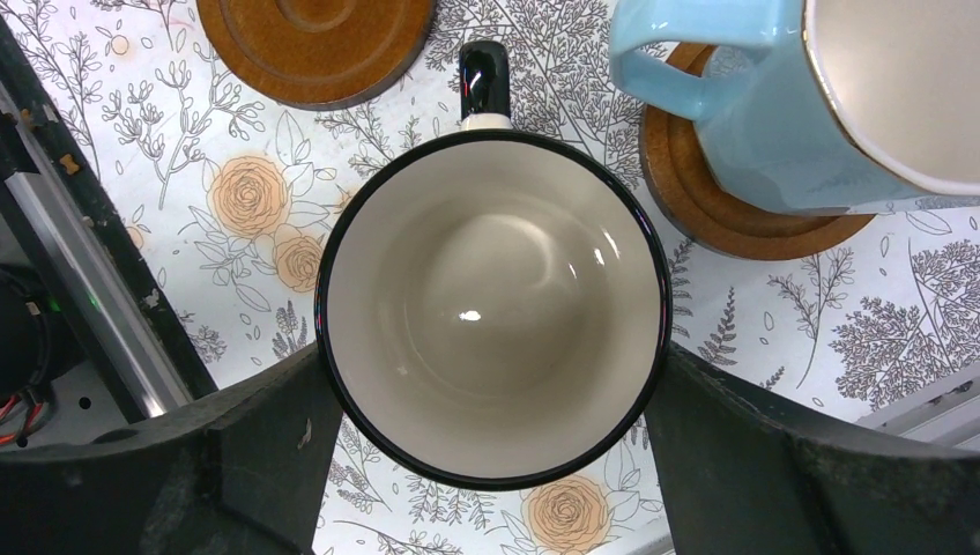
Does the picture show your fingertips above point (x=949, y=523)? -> yes
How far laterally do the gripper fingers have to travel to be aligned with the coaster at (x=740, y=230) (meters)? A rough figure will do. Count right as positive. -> +0.11
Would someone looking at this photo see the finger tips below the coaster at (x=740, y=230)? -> yes
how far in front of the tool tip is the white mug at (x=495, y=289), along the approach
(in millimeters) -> 11
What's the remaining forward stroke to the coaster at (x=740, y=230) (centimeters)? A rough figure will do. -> 7
